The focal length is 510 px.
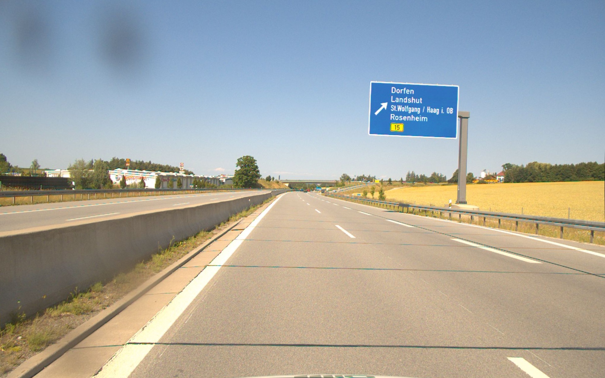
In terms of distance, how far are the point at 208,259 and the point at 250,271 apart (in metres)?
1.85

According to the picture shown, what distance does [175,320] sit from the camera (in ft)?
19.3

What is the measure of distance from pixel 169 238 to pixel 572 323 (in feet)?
28.9

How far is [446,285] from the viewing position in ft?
27.2

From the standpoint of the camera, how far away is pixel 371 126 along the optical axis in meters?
39.7

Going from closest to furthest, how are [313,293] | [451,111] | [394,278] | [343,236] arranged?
[313,293]
[394,278]
[343,236]
[451,111]

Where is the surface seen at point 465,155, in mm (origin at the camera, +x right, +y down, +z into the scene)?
(12431, -2293, 40088)

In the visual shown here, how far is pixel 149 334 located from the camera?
528 cm

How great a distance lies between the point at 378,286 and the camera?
820cm

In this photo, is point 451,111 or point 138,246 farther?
point 451,111

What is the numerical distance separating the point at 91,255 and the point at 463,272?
665 cm

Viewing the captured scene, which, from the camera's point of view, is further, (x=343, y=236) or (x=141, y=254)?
(x=343, y=236)

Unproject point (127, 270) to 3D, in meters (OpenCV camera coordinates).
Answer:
(-3.09, 1.38, 8.73)

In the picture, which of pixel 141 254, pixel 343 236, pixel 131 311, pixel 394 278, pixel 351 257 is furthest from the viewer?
pixel 343 236

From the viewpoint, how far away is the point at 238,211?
26750 millimetres

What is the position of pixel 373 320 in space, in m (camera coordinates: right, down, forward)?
(0.78, 1.52, 6.04)

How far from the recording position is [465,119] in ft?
132

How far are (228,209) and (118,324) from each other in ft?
58.9

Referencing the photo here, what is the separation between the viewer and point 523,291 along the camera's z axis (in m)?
8.10

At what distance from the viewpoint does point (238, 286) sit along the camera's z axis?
797 cm

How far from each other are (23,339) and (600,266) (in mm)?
11292

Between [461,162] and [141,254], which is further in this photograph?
[461,162]

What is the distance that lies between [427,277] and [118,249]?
18.0 feet
